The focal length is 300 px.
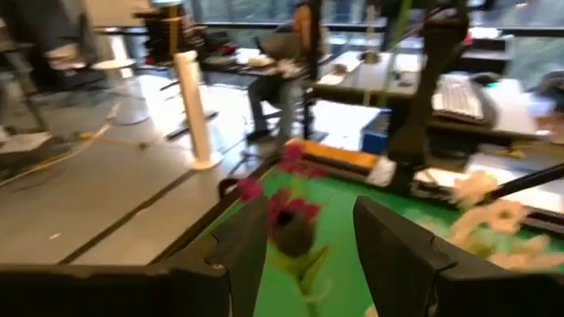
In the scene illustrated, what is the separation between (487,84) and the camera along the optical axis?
1.308 metres

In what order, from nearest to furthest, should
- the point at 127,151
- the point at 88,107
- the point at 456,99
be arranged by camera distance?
the point at 456,99 < the point at 127,151 < the point at 88,107

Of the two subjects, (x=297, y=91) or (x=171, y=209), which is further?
(x=297, y=91)

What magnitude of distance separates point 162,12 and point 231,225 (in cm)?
275.6

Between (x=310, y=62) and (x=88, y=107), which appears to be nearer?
(x=310, y=62)

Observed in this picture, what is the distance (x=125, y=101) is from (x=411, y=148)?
475.3 cm

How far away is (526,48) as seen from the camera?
9.845 feet

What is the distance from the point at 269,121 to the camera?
324.0cm

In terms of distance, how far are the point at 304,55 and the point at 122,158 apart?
2066 mm

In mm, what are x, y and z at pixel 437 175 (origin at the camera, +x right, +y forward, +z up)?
(409, 780, -46)

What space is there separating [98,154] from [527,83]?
457.5 centimetres

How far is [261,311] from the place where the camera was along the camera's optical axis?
0.511 m

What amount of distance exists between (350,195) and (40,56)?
5.169m

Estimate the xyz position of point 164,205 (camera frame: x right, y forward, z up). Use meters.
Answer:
(-0.932, 2.350, -0.373)

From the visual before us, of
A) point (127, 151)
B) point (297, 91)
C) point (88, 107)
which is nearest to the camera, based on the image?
point (297, 91)

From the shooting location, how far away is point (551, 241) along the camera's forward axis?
24.92 inches

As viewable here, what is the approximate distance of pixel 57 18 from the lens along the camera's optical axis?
4221 millimetres

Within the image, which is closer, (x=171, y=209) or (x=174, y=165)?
(x=171, y=209)

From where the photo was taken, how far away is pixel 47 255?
1.899 metres

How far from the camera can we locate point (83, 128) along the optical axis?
12.097ft

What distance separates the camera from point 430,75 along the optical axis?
0.611 m

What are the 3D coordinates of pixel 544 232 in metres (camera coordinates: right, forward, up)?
(0.582, 0.655, -0.163)

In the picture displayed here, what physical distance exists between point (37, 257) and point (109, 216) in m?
0.488
